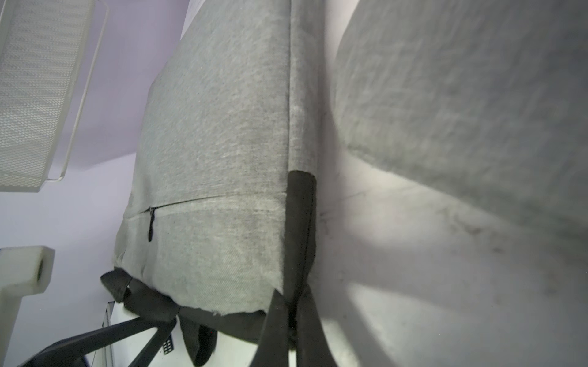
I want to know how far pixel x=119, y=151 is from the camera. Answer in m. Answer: 0.437
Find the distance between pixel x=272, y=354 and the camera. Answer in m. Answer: 0.060
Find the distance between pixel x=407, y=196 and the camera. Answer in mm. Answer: 81
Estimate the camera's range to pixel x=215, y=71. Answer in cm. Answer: 15.2
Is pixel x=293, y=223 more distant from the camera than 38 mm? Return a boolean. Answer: true
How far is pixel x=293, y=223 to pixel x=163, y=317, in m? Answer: 0.168
